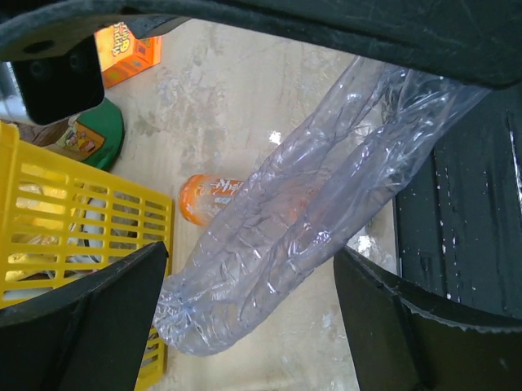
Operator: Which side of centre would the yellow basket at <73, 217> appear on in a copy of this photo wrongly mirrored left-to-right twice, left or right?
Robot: left
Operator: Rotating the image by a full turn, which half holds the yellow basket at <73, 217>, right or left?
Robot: left
